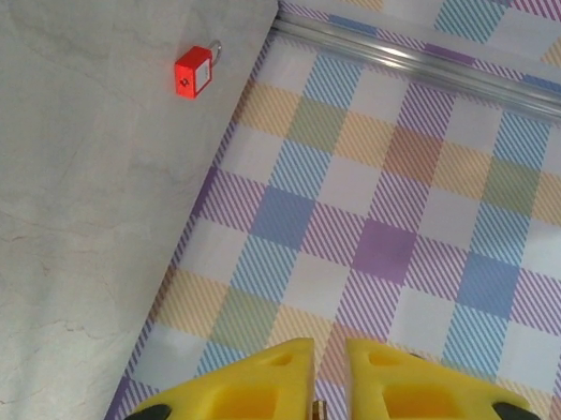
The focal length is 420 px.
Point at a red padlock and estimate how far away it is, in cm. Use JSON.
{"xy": [195, 64], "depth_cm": 43.8}
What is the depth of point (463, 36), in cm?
67.8
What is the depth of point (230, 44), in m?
0.554
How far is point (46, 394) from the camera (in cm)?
39.3
